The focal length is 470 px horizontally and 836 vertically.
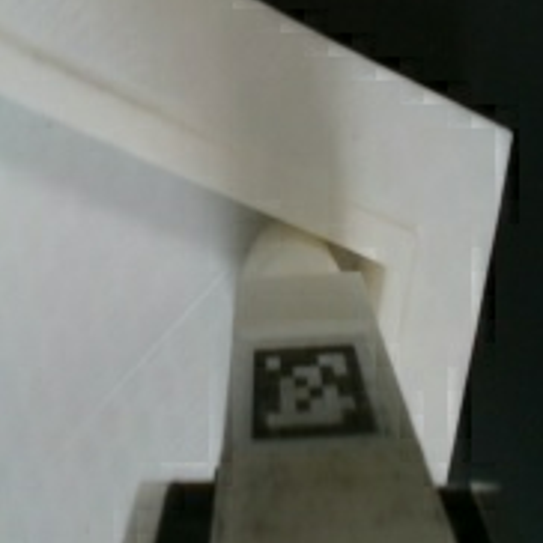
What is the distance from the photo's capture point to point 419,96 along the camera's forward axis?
11.7 centimetres

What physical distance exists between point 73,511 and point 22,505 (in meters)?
0.015

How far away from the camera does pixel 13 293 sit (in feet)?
0.467

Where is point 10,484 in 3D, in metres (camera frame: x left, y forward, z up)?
(0.081, 0.151, -0.038)

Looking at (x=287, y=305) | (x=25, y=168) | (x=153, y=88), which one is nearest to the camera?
(x=287, y=305)

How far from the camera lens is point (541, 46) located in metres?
0.144

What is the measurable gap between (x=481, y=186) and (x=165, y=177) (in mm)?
88

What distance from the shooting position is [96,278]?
0.143 m

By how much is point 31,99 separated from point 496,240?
0.137 m

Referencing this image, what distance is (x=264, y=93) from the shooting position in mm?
114

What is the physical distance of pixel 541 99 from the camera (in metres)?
0.147

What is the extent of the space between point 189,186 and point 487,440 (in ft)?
0.369

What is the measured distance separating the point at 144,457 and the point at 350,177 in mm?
84

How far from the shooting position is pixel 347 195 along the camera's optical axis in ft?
0.392

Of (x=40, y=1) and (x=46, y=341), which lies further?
(x=46, y=341)

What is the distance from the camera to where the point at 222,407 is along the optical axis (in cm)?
15.2

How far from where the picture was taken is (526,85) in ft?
0.478

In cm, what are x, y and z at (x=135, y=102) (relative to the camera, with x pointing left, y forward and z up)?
(3.2, 11.3, 2.3)

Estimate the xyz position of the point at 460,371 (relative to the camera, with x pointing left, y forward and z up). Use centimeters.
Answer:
(-5.2, 12.9, -1.5)

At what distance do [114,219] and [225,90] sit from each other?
0.048 metres

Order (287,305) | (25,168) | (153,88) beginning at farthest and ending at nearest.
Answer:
1. (25,168)
2. (153,88)
3. (287,305)

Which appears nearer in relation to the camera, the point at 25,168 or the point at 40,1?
the point at 40,1
